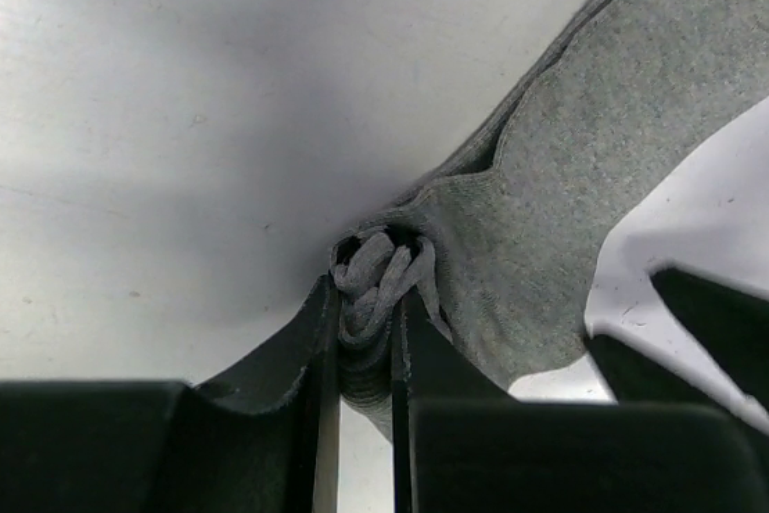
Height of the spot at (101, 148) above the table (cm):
0.0
